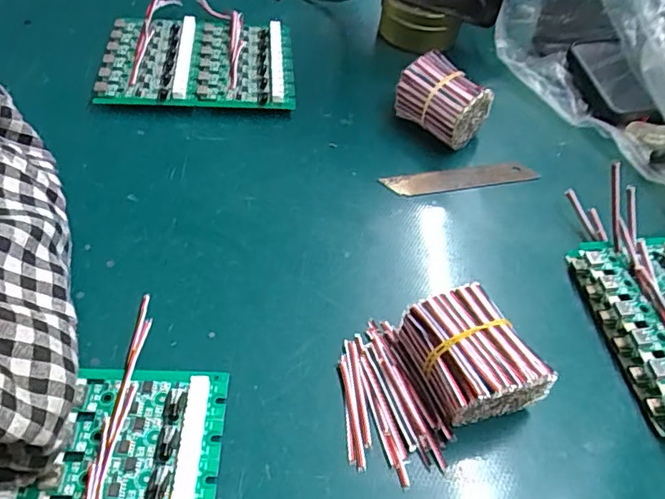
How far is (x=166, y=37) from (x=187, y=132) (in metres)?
0.10

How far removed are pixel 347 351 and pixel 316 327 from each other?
0.065 feet

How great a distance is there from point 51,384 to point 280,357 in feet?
0.31

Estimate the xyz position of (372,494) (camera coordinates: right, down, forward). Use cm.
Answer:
(1.5, 9.5, 21.5)

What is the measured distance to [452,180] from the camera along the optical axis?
0.34 metres

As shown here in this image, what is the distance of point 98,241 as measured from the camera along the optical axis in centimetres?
28.4

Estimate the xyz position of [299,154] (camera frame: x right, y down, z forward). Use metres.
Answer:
(-0.020, -0.059, 0.341)

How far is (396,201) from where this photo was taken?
0.33 m

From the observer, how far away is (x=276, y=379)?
0.799 feet

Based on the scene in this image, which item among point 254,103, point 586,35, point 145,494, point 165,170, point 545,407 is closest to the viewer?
point 145,494

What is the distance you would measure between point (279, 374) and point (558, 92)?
29.8 cm

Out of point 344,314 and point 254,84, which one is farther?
point 254,84

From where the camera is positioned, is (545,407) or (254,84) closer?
(545,407)

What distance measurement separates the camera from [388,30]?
435mm

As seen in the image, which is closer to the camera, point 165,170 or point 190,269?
point 190,269

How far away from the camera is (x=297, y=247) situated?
0.29 metres

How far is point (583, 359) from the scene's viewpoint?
0.865ft

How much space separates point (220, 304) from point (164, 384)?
0.159 ft

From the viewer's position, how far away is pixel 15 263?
0.674 feet

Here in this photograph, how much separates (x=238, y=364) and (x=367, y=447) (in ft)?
0.22

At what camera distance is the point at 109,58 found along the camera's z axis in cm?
37.1

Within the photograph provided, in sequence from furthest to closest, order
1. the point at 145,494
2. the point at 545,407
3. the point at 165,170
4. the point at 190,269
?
the point at 165,170 > the point at 190,269 > the point at 545,407 > the point at 145,494

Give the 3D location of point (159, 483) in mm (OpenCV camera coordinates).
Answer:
(-65, 88, 207)
